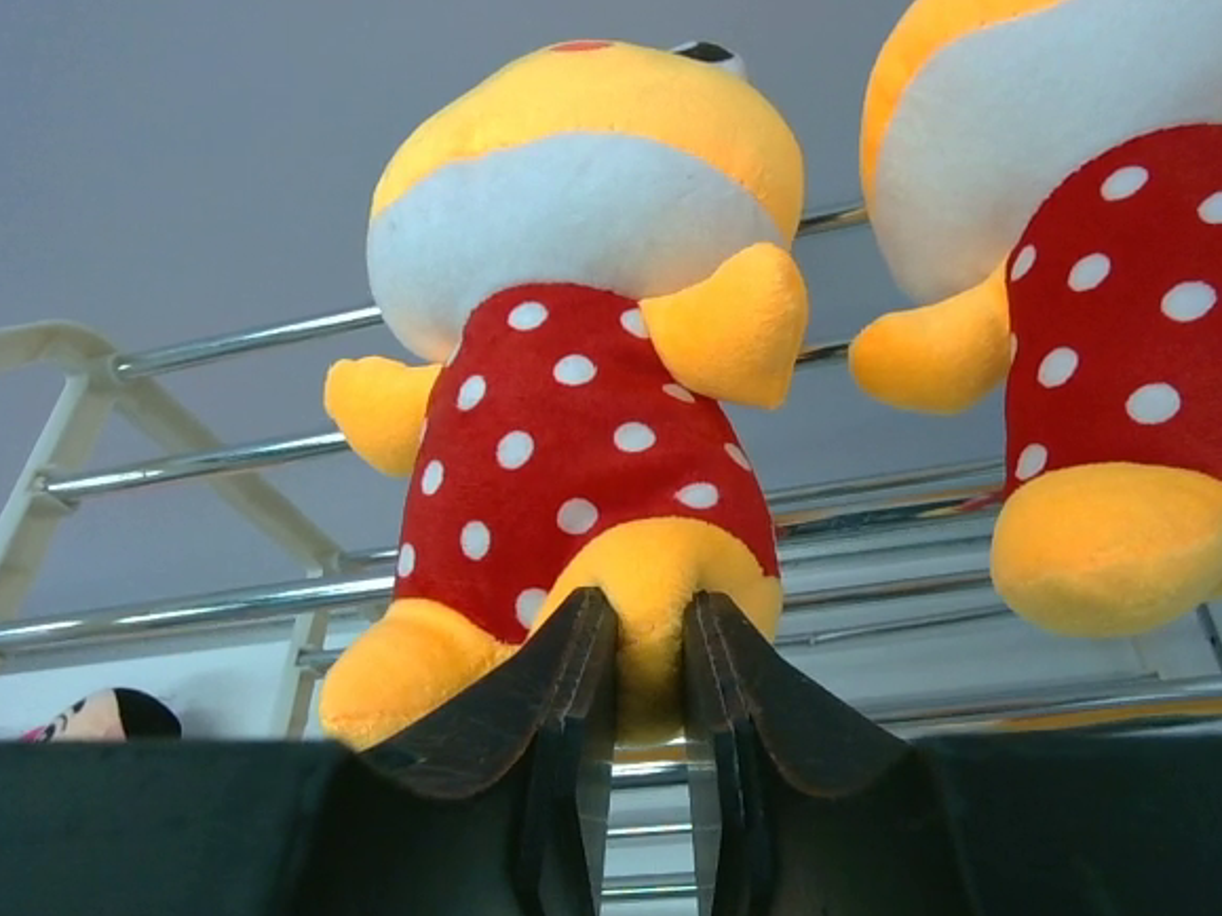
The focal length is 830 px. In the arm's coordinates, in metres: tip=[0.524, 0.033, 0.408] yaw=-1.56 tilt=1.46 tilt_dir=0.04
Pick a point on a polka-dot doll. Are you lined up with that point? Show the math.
Polka-dot doll: pixel (583, 229)
Spot straight below the gripper: (635, 595)
Error right in the picture ≈ -0.007 m
Error up in the picture ≈ 0.079 m
Picture right, in the arm's axes = (cos(yaw), sin(yaw)) = (cos(-1.56), sin(-1.56)) = (0.011, -1.000)
Picture up, in the arm's axes = (-sin(yaw), cos(yaw)) = (1.000, 0.011)
Move = error right · picture right + error up · picture up = -0.007 · (0.011, -1.000) + 0.079 · (1.000, 0.011) = (0.079, 0.008) m
Goal = tip + move = (0.524, 0.033) + (0.079, 0.008) = (0.603, 0.041) m
Distance to move = √(0.079² + 0.008²) = 0.079 m
Lined up (within 0.02 m)? 0.079 ≥ 0.02, so no
